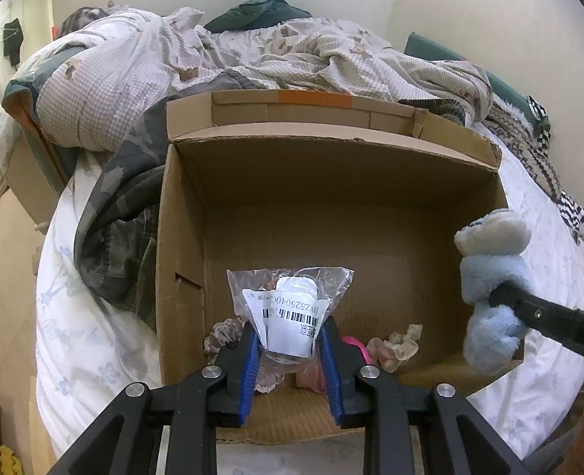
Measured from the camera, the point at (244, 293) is 11.3cm away.
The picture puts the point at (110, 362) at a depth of 17.5cm.
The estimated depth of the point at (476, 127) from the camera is 69.3cm.
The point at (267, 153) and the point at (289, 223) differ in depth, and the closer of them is the point at (267, 153).
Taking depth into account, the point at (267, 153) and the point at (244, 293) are 10.2cm apart.
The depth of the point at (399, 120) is 32.6cm.
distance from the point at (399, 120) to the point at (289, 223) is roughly 23.7cm
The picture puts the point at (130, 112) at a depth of 29.3cm.
